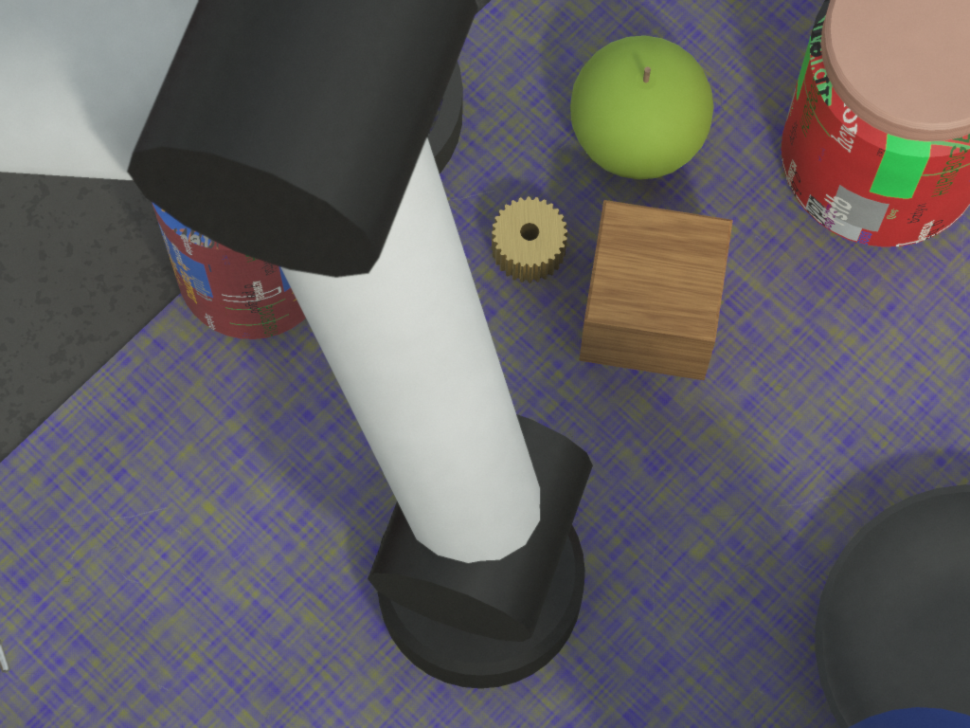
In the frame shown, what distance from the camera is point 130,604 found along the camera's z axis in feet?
3.381

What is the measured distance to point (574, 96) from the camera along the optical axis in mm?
1062

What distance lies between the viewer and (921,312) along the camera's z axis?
107.1cm

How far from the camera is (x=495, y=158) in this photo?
1093 mm

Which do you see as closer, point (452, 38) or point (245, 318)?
point (452, 38)

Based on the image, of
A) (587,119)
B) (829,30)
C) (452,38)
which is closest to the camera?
(452,38)

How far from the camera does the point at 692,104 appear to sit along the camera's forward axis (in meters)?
1.048

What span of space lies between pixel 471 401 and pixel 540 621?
0.824ft

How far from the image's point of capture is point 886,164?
0.994 metres

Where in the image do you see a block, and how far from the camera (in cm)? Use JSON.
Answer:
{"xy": [655, 290], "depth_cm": 101.7}

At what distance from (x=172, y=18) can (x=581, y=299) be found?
1.610 ft

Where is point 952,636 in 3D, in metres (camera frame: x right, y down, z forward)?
(0.189, 0.110, 1.024)

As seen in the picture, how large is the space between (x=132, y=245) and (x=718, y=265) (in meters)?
0.253

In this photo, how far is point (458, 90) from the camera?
3.531 ft

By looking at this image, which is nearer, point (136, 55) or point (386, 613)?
point (136, 55)

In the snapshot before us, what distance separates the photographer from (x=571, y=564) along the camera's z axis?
1.000 meters

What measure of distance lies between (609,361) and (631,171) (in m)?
0.080

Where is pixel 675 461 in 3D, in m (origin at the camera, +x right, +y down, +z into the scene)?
(0.079, 0.040, 1.050)
